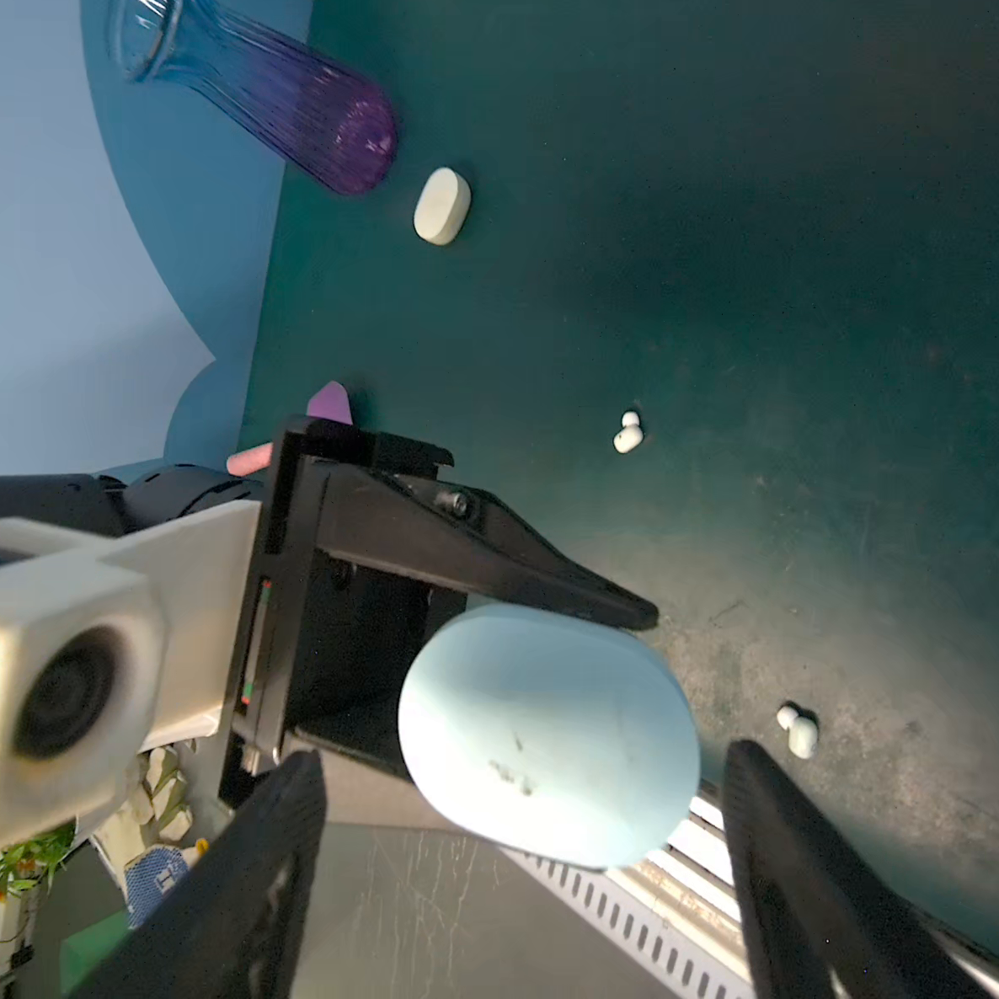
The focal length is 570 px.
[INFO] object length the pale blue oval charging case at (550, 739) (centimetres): 6.0
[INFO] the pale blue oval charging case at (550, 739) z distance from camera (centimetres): 10.8
